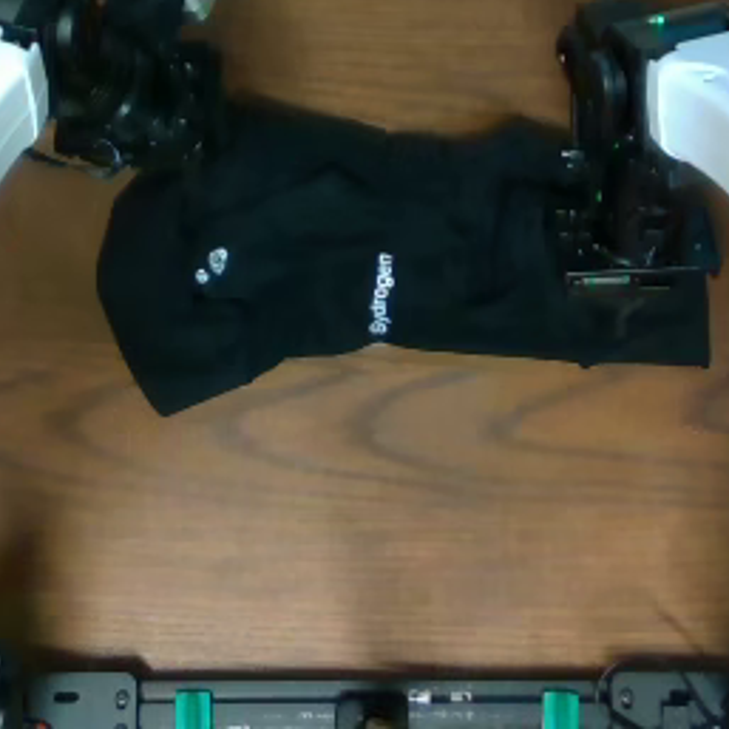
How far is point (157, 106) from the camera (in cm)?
70.8
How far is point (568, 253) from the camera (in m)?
0.833
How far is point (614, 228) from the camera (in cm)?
80.8
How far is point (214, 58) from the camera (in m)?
0.712
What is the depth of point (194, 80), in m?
0.715
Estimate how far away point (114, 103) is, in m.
0.681
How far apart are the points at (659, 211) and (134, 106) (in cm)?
33.0
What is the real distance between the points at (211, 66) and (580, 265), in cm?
28.0
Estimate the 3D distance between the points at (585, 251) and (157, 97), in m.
0.304
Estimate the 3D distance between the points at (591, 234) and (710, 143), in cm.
21.1
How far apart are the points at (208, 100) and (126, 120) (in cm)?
4.7
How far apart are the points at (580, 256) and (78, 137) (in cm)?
32.7
